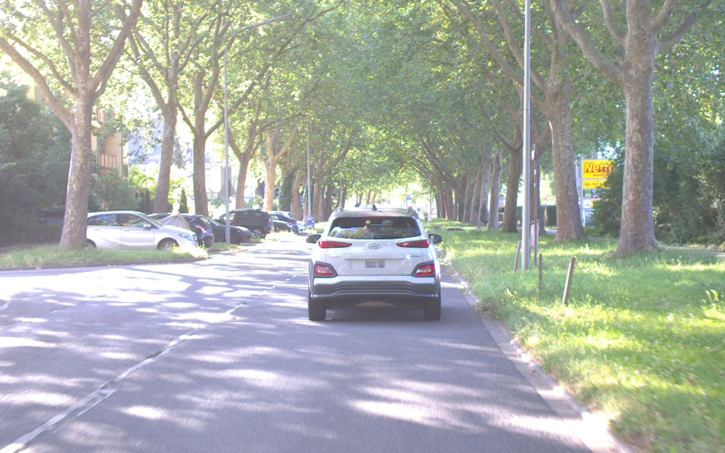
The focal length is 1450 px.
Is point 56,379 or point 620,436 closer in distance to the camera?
point 620,436

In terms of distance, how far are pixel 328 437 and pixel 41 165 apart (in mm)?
46702

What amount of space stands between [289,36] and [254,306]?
163 feet

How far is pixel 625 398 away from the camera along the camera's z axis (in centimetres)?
1025

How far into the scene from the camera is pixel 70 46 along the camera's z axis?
165 ft

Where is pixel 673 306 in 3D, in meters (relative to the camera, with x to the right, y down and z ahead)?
(3.99, 1.02, 18.64)

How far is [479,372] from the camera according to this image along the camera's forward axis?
13.3m

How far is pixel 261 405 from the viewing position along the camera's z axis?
11.3 m

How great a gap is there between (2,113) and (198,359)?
1758 inches

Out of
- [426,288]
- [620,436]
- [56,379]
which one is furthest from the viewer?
[426,288]

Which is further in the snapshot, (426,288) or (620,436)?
(426,288)

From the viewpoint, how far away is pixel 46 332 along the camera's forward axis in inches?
699

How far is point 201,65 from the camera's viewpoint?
213 ft

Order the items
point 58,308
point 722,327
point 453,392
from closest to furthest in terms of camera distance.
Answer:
1. point 453,392
2. point 722,327
3. point 58,308

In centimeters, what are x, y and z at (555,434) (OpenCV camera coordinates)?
(130, 140, 981)

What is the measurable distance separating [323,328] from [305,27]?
53557 millimetres

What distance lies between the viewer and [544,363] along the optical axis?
46.2 feet

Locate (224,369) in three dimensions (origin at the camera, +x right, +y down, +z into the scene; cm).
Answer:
(-129, 133, 1361)

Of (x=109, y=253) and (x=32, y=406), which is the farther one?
(x=109, y=253)

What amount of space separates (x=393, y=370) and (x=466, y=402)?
2.41 meters

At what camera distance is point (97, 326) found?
18.6 m

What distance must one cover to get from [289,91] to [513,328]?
59537 mm

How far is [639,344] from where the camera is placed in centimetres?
1357
